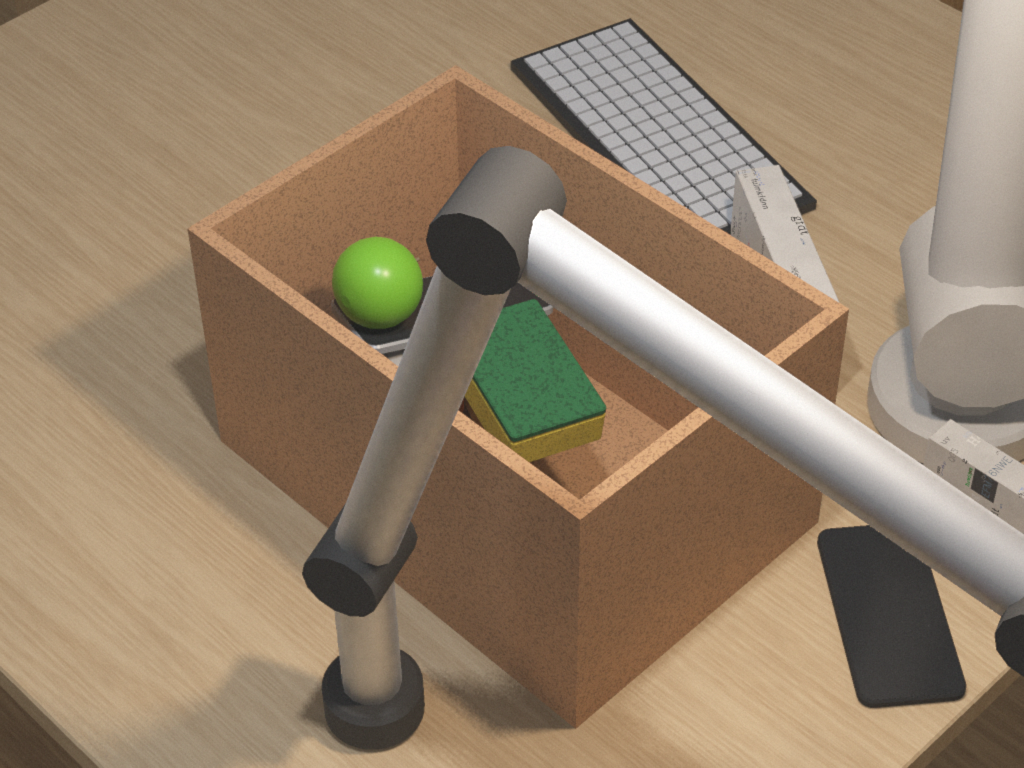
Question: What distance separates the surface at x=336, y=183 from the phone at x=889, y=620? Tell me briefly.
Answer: About 0.51 m.

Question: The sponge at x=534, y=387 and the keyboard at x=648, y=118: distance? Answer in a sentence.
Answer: My estimate is 0.47 m.

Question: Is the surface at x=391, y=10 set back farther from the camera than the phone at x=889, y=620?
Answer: yes

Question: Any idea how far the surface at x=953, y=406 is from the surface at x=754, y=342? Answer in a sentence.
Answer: They're about 0.20 m apart.

